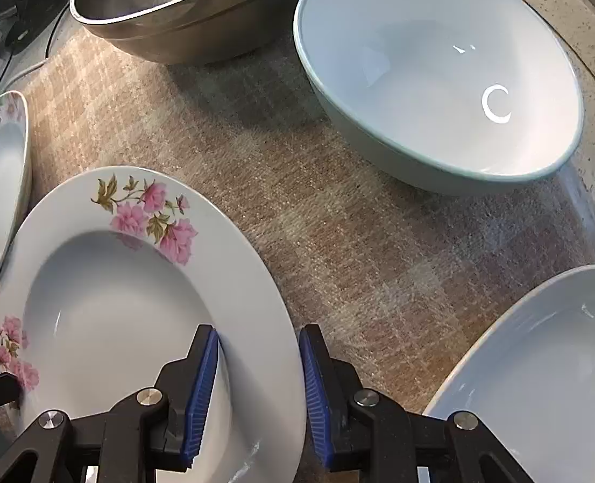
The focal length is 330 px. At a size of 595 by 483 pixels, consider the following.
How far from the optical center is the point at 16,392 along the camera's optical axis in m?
0.134

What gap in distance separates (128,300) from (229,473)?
0.093m

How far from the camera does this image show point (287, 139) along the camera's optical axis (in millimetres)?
153

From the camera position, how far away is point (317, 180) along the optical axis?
0.147 meters

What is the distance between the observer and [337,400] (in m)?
0.080

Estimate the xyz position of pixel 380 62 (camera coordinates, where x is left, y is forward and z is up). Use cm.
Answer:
(-3.6, 12.0, 7.4)

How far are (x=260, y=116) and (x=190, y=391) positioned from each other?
0.130m

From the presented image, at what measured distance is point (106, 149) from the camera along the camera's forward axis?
17.4 cm

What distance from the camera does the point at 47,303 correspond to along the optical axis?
151 mm

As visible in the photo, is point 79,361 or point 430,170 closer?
point 430,170

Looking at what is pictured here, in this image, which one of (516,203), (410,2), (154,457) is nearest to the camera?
(154,457)

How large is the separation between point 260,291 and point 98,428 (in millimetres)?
70

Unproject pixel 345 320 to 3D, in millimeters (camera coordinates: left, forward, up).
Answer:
(-20, 135, -33)

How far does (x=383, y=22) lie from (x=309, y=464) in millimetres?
193

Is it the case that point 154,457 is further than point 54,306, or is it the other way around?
point 54,306

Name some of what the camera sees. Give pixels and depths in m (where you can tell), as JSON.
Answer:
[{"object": "plain white bowl", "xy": [566, 381]}, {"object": "pale green bowl", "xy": [443, 73], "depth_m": 0.119}, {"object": "checked woven mat", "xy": [362, 251], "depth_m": 0.139}]

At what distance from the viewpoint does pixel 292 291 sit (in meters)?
0.141

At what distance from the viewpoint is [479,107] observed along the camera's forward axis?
0.113m
